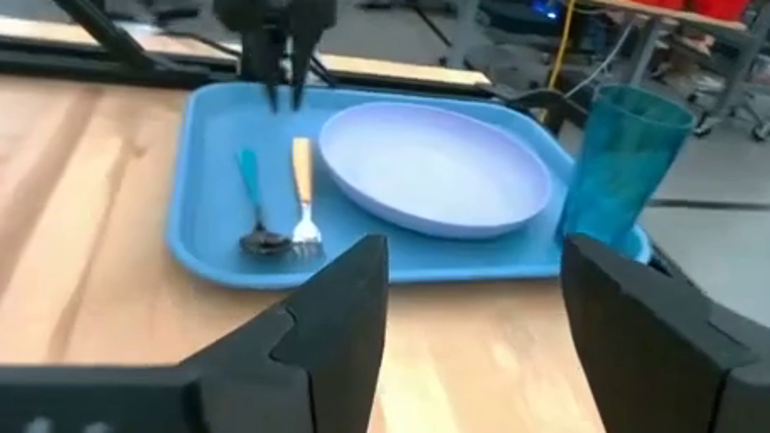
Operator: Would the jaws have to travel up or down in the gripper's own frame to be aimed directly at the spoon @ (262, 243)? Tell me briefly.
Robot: The gripper should go down.
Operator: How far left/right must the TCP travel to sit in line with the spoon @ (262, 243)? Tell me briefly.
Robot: Just about 13.6 centimetres left.
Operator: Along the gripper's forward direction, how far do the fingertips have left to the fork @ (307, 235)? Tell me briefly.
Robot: The fork @ (307, 235) is 30.7 centimetres ahead.
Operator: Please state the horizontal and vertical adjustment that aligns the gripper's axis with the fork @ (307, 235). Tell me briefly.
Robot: Shift 10.6 centimetres left and 16.2 centimetres down.
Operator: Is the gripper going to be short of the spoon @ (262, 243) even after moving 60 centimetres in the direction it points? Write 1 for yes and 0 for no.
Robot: 0
